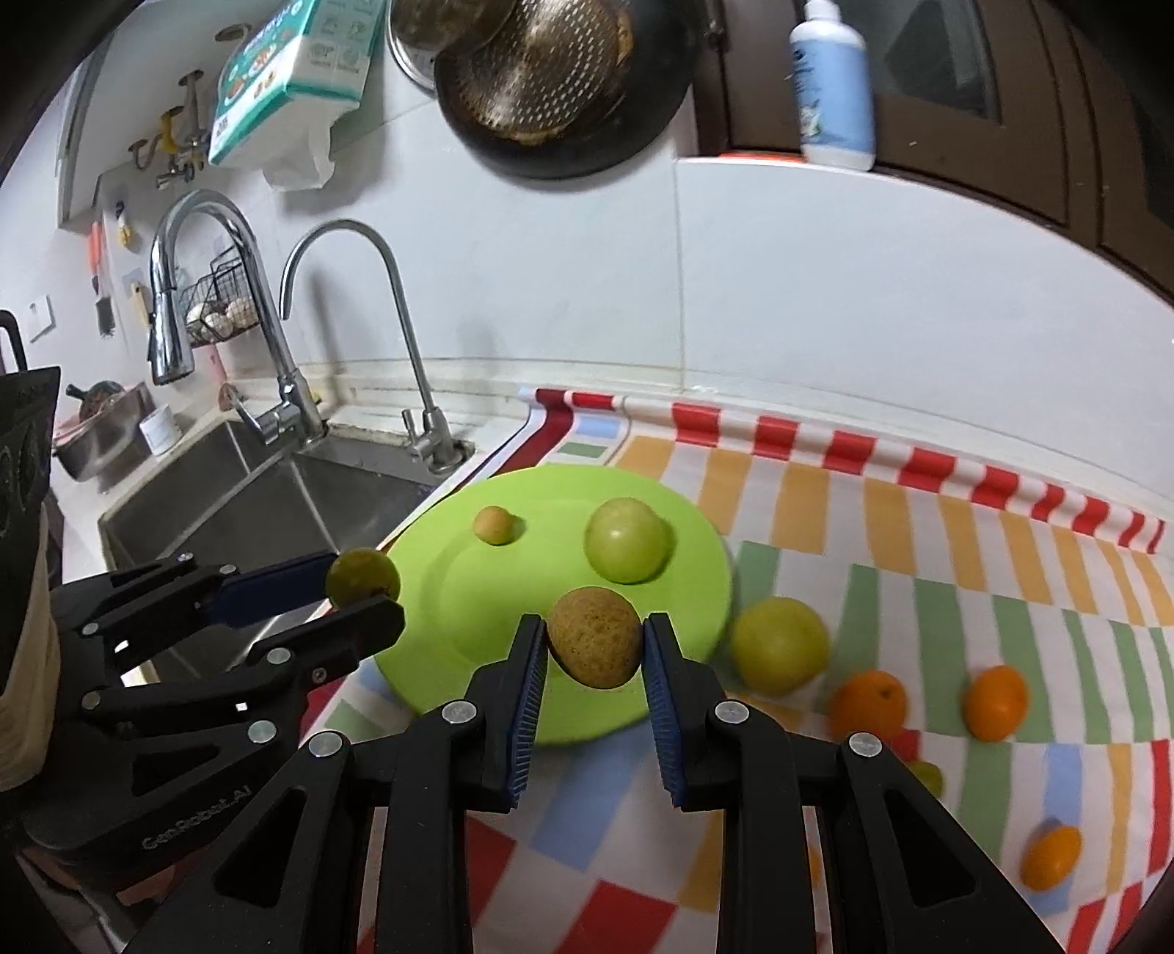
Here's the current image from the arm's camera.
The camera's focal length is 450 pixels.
In physical terms, which is narrower: the small yellow speckled fruit seen at x=593, y=627 or the large yellow-green round fruit seen at x=780, y=643? Answer in JSON.
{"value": "small yellow speckled fruit"}
Moving the lime-green plate seen at x=467, y=591 horizontally to reach the orange fruit seen at x=870, y=704: right or left? Answer in JSON.
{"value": "right"}
Which side of the image would the lime-green plate seen at x=467, y=591 move toward on its way to the striped cloth seen at x=939, y=568, the left or the right? Answer in JSON.
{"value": "right"}
Given that the small yellow speckled fruit seen at x=593, y=627 won't move, must the striped cloth seen at x=939, y=568 go left or right to reach it? Answer in JSON.
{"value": "left"}
To end up at the large yellow-green round fruit seen at x=780, y=643, should the small yellow speckled fruit seen at x=593, y=627 be nudged left or right? Answer in JSON.
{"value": "right"}
The small yellow speckled fruit seen at x=593, y=627 is fixed in place. Closer to the camera or farther from it: which way does the lime-green plate seen at x=467, y=591 have to go to reach it? Answer in JSON.
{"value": "closer"}
Suppose the small yellow speckled fruit seen at x=593, y=627 doesn't move. Would the orange fruit seen at x=870, y=704 have to travel farther from the camera or closer to the camera to reach it? Answer in JSON.
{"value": "closer"}
So to get the striped cloth seen at x=939, y=568 to the orange fruit seen at x=870, y=704, are we moving it closer to the camera or farther from the camera? Answer in JSON.
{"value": "closer"}
